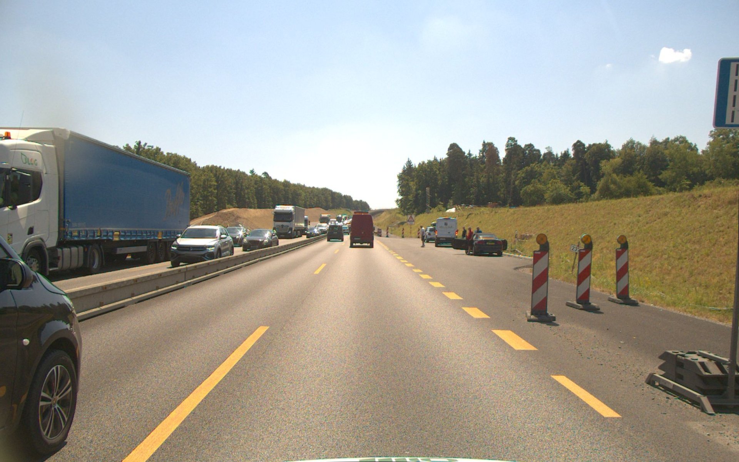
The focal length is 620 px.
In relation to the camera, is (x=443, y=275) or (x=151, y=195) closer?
(x=443, y=275)

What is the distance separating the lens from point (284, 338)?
342 inches

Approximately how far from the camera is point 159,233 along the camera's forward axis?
2596 cm

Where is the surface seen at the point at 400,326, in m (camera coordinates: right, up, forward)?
(0.39, -1.52, 9.95)

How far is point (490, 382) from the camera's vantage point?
6.45 m

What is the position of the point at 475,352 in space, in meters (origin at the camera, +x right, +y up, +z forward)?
(1.27, -1.52, 7.90)

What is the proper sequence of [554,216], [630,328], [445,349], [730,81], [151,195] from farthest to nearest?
1. [554,216]
2. [151,195]
3. [630,328]
4. [445,349]
5. [730,81]

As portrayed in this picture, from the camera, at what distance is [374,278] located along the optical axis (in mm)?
19271

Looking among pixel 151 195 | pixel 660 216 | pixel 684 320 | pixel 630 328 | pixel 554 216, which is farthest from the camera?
pixel 554 216

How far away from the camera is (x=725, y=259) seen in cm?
1846

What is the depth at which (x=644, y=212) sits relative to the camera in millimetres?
30131

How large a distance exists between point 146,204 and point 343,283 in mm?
10819

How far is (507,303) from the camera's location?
43.8ft

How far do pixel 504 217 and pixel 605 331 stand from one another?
2081 inches

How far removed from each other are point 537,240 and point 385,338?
1383 inches

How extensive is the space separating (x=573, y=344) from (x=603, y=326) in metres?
2.03

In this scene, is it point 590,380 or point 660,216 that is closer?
point 590,380

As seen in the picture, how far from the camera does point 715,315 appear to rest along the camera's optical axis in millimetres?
12909

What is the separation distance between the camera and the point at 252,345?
8203 millimetres

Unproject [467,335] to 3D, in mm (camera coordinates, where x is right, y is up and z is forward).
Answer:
(1368, -1528, 9214)

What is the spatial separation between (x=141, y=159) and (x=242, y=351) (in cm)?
1833

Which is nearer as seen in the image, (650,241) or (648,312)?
(648,312)

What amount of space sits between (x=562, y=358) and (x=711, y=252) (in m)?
14.8
